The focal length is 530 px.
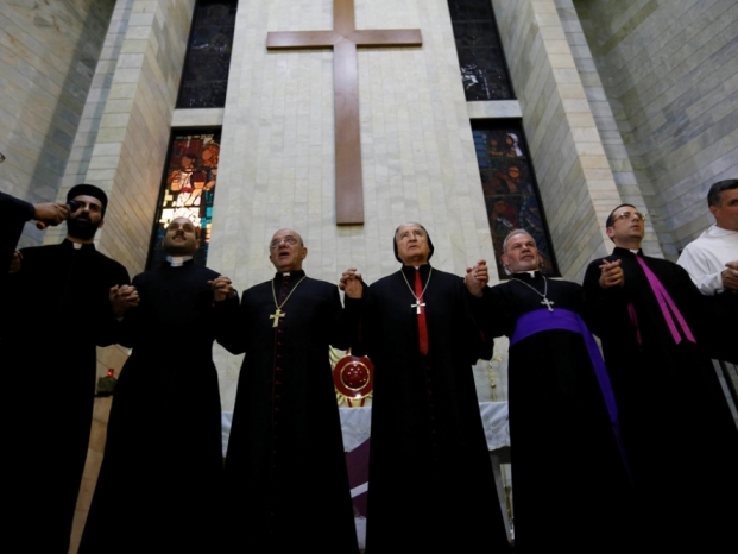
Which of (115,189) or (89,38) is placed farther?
(89,38)

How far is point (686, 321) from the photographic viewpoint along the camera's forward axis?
2878 millimetres

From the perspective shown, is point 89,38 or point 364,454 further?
point 89,38

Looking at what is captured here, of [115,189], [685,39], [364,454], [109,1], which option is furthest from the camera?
[109,1]

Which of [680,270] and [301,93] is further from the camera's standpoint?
[301,93]

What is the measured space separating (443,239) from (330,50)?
3.66 meters

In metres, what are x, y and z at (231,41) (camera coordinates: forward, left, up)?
(9.26, 2.39, 4.09)

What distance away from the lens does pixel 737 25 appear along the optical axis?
6.65m

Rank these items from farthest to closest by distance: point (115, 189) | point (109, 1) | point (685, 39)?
point (109, 1) → point (685, 39) → point (115, 189)

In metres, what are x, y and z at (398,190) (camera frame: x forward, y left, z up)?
(6.63, -0.37, 1.07)

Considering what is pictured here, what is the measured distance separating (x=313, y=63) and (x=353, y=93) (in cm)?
98

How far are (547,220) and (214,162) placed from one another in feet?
15.9

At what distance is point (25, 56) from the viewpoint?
279 inches

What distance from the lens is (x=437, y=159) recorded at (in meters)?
6.84

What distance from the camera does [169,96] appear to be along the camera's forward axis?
8076mm

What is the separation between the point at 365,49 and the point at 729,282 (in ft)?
20.8

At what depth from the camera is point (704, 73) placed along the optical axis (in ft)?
23.0

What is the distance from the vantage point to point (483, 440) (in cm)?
241

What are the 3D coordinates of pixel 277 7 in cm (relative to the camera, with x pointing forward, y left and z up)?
(851, 146, 429)

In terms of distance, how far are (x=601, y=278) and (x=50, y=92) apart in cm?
768

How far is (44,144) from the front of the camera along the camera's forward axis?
276 inches

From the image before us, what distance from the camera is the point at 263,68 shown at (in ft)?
25.3

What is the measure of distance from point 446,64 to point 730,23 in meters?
3.58
